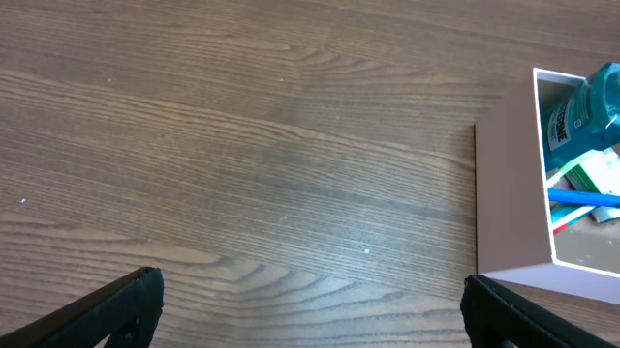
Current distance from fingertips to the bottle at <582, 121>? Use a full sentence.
The bottle at <582, 121> sits 29.4cm from the gripper's fingertips.
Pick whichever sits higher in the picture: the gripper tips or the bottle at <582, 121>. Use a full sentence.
In the picture, the bottle at <582, 121> appears higher than the gripper tips.
